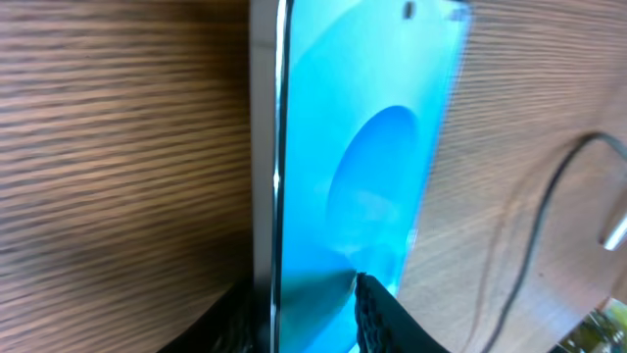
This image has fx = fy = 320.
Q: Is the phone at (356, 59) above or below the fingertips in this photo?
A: Above
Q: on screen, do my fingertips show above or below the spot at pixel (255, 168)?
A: Below
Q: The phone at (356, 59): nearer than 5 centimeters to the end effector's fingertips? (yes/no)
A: No
